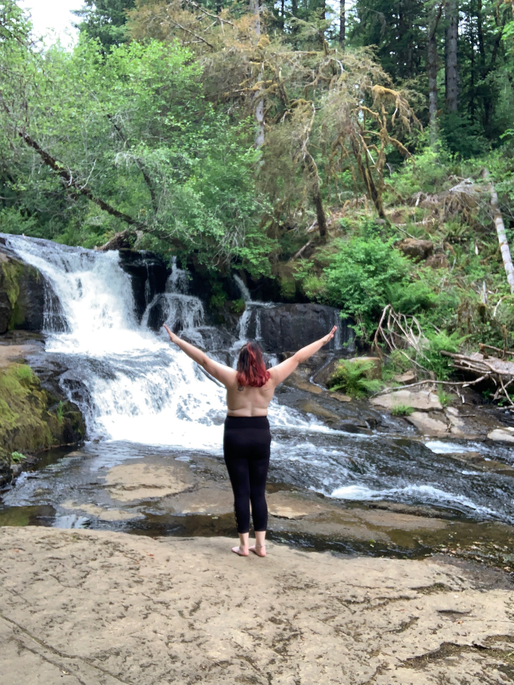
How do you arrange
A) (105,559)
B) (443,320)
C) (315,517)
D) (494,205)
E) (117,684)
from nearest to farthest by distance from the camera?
(117,684) < (105,559) < (315,517) < (443,320) < (494,205)

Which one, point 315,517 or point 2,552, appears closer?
point 2,552

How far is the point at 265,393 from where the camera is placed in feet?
13.6

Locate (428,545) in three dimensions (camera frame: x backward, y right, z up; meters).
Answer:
(-5.48, 1.65, -1.96)

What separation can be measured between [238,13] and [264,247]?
14082 mm

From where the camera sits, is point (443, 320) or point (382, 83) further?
point (382, 83)

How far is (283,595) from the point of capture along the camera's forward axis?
353cm

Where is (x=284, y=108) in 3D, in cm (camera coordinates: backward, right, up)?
(-2062, 99, 851)

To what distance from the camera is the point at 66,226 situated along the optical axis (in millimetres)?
24016

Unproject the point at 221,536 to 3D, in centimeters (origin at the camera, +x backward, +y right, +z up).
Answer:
(-542, -34, -185)

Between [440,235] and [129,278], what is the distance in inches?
397

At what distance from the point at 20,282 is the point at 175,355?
4518 mm

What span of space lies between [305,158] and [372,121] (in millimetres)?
9953

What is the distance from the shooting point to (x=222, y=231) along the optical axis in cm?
1605

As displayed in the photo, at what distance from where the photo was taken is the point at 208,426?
10.9 metres

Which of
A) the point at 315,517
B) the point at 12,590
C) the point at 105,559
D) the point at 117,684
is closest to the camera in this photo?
the point at 117,684

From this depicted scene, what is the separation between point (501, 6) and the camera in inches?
796

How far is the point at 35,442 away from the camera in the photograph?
877 centimetres

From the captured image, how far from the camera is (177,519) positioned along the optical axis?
598 centimetres

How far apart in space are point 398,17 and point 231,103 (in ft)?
36.2

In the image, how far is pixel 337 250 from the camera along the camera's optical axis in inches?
721

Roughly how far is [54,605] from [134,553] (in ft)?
3.24
